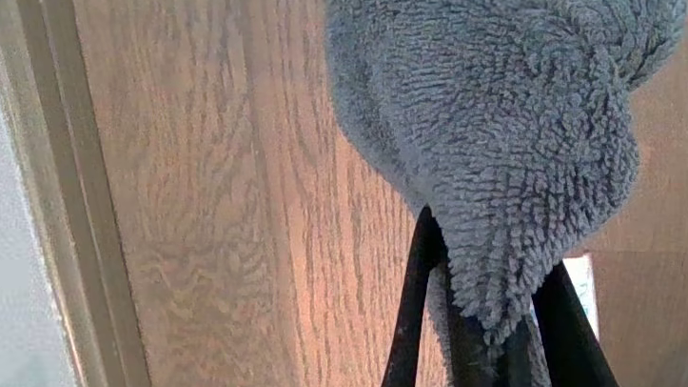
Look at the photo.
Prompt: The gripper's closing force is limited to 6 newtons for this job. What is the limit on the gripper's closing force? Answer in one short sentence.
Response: The closing force is limited to 6 newtons.

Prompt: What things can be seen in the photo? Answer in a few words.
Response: Grey cloth, black gripper fingers, wood-grain surface

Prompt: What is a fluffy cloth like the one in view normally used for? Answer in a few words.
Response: Wiping and drying surfaces

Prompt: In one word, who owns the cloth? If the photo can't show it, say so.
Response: Unknown

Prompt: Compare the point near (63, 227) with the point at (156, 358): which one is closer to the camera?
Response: point near (63, 227)

